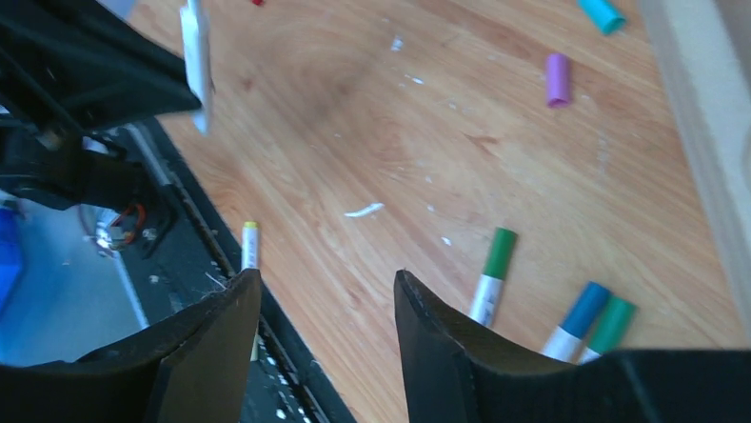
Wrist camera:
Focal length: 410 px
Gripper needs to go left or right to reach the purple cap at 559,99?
right
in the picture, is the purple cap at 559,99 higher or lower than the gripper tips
higher
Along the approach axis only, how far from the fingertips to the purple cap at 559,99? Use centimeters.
13.7
